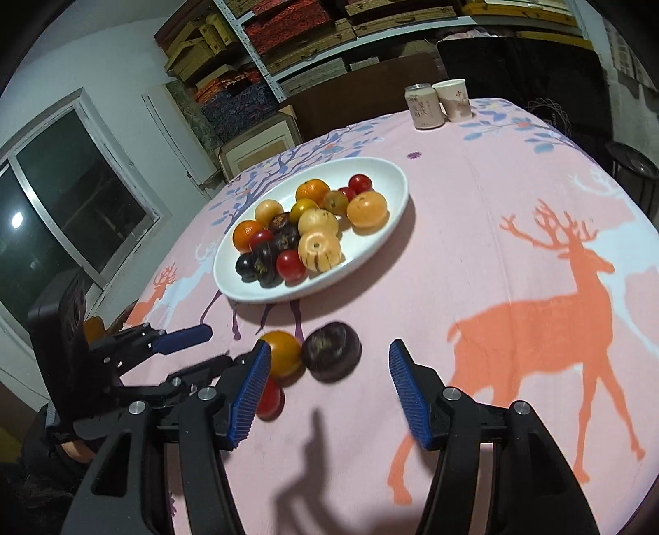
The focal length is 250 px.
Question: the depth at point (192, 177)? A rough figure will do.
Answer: About 56 inches.

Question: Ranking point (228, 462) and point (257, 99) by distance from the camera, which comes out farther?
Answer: Point (257, 99).

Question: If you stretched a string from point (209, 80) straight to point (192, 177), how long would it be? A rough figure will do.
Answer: About 29 inches.

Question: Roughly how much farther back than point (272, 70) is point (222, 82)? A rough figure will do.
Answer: About 7 inches.

